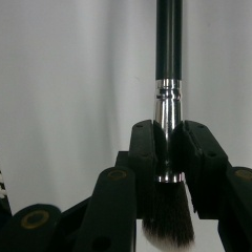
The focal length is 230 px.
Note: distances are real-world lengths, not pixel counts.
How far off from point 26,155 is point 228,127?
0.502ft

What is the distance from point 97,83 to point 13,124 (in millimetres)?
65

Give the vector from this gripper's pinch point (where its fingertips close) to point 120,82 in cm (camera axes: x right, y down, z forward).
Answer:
(-2.4, -3.9, 5.1)

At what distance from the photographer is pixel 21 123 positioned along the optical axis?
0.17 m

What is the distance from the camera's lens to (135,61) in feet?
0.52

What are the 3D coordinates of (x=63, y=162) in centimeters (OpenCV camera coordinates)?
(-4.6, 2.7, 17.3)

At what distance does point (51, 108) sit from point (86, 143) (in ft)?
0.11

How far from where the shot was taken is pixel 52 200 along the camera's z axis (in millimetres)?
180

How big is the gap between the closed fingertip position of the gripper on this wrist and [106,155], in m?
0.07

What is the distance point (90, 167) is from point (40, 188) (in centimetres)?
4.1

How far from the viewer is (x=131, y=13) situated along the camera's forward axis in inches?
5.99

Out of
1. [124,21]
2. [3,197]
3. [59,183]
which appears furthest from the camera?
[3,197]

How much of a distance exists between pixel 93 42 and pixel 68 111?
5.1 centimetres

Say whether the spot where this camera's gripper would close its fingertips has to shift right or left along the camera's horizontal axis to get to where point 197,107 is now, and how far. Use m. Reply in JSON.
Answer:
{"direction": "right", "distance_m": 0.034}

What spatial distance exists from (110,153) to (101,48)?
0.07 m

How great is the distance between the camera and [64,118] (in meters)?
0.17

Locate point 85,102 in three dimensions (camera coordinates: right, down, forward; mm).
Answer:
(-28, -17, 164)

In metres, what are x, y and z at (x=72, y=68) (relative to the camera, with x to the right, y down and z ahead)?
(-0.036, -0.039, 0.159)

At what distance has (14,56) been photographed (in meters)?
0.16

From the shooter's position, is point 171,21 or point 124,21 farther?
point 124,21

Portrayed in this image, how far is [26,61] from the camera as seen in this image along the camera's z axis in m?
0.16

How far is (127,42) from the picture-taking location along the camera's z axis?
0.16m

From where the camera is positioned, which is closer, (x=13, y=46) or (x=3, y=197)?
(x=13, y=46)

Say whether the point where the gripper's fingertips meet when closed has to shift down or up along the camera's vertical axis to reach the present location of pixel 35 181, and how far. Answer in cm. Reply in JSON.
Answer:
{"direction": "down", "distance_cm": 3.2}

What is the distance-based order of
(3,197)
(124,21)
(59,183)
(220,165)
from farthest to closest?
(3,197)
(59,183)
(124,21)
(220,165)

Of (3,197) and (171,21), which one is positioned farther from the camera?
(3,197)

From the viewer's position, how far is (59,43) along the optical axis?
155 millimetres
